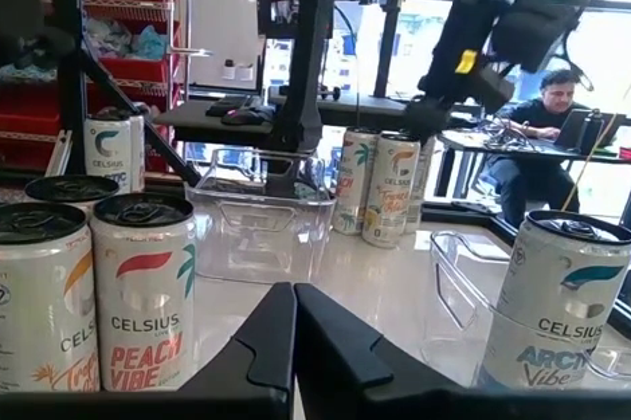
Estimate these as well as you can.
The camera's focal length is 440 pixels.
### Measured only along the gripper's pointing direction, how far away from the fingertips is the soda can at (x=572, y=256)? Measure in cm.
About 12.5 cm

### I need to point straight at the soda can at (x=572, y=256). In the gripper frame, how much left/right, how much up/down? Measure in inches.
Right by 6.5 in / down by 1.8 in

